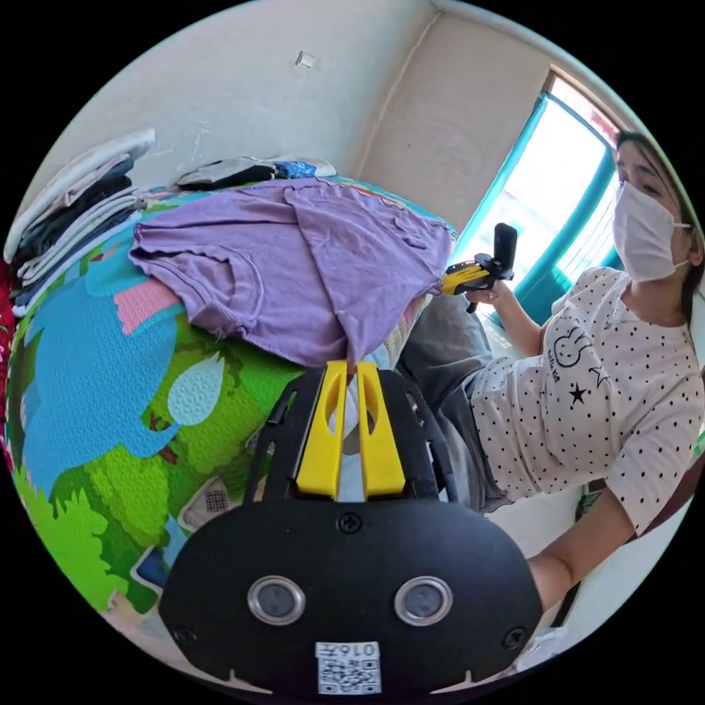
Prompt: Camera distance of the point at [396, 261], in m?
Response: 0.349m

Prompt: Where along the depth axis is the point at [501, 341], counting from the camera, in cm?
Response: 205.4cm

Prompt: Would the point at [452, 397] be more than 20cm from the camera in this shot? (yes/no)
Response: Yes

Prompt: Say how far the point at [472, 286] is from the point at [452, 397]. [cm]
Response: 30.0cm

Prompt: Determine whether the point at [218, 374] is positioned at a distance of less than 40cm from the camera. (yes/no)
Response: Yes

